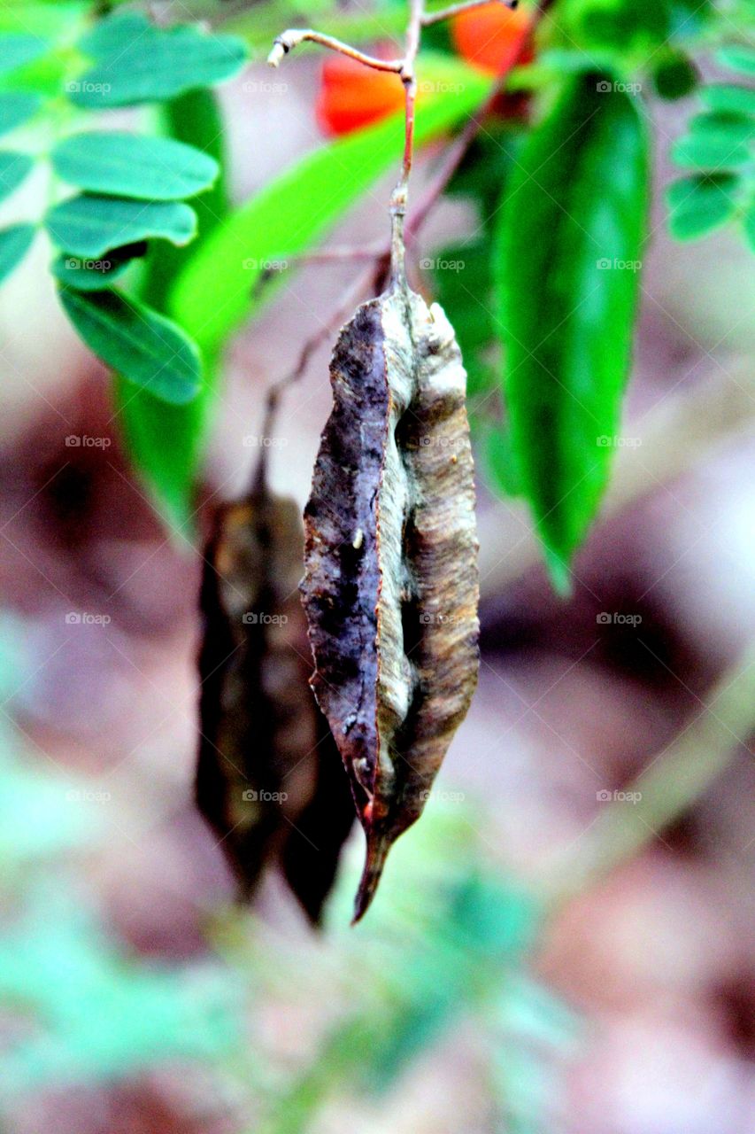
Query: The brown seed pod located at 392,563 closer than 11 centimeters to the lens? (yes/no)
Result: No
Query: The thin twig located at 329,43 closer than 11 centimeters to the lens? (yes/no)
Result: No
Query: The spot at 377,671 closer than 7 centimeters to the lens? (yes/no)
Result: No
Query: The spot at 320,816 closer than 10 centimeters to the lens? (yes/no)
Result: No
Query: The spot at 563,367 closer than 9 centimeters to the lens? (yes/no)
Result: No
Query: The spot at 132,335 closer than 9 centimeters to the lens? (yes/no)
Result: No
